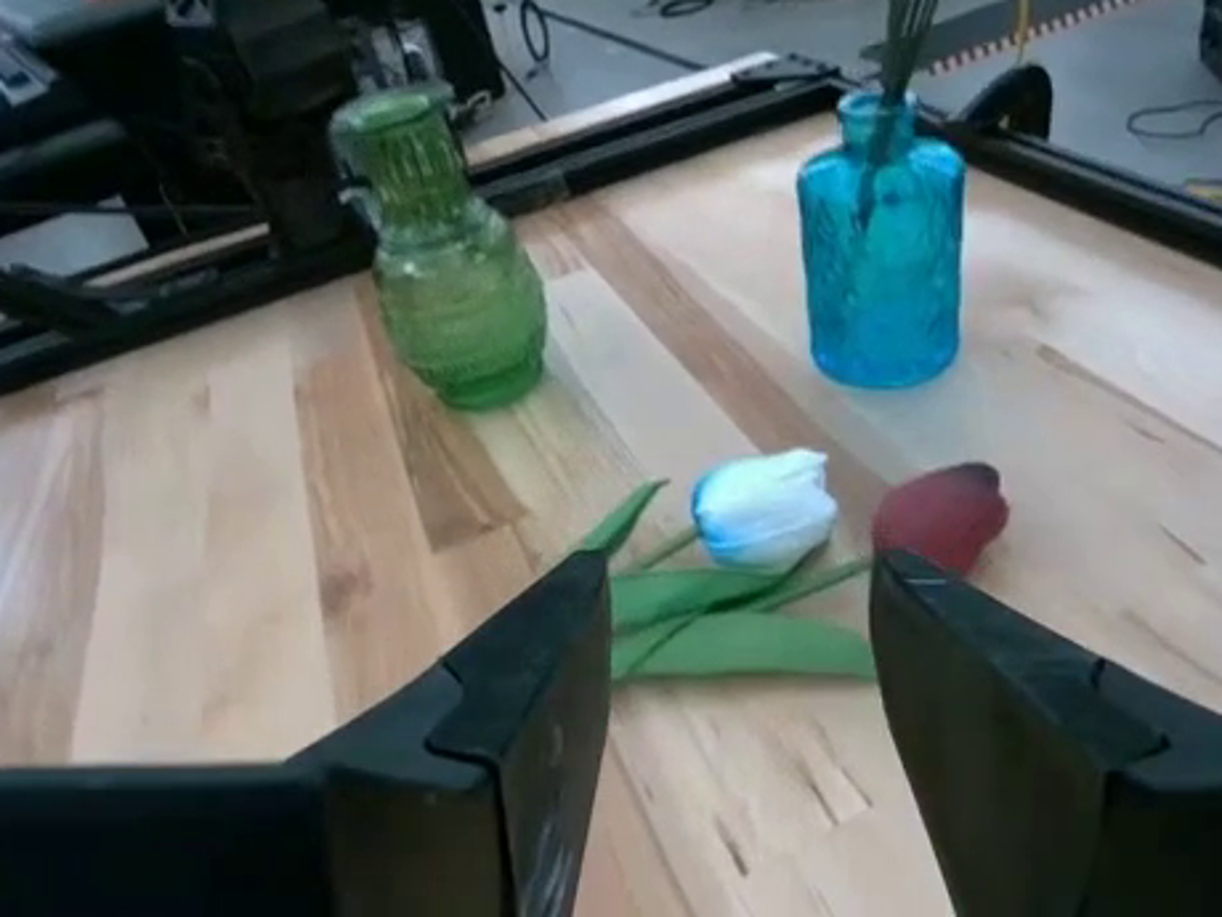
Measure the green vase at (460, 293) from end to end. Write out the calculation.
Physical size ≈ 13.5 cm
Edge pixels: (401, 91), (493, 405)
Apparent size = √((493 − 401)² + (405 − 91)²) = 327 px
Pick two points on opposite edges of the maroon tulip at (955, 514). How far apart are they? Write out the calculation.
Physical size ≈ 3.6 cm
Edge pixels: (885, 495), (1003, 527)
Apparent size = √((1003 − 885)² + (527 − 495)²) = 122 px
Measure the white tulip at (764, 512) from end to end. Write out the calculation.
Physical size ≈ 4.4 cm
Edge pixels: (697, 524), (833, 501)
Apparent size = √((833 − 697)² + (524 − 501)²) = 138 px
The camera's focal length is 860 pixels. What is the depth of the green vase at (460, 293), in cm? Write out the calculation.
Distance from the camera = focal length × physical size ÷ apparent size = 860 × 13.5 ÷ 327 = 35.5 cm
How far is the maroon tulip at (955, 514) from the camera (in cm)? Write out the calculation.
Distance from the camera = focal length × physical size ÷ apparent size = 860 × 3.6 ÷ 122 = 25.4 cm
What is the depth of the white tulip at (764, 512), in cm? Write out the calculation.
Distance from the camera = focal length × physical size ÷ apparent size = 860 × 4.4 ÷ 138 = 27.4 cm
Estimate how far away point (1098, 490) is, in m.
0.29
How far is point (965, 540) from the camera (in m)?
0.26
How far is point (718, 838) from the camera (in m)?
0.22
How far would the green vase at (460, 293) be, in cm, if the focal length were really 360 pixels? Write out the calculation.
Distance from the camera = focal length × physical size ÷ apparent size = 360 × 13.5 ÷ 327 = 14.9 cm
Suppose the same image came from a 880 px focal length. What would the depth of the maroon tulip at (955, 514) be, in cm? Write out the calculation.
Distance from the camera = focal length × physical size ÷ apparent size = 880 × 3.6 ÷ 122 = 26.0 cm
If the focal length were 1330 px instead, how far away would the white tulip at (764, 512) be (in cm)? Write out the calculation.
Distance from the camera = focal length × physical size ÷ apparent size = 1330 × 4.4 ÷ 138 = 42.4 cm
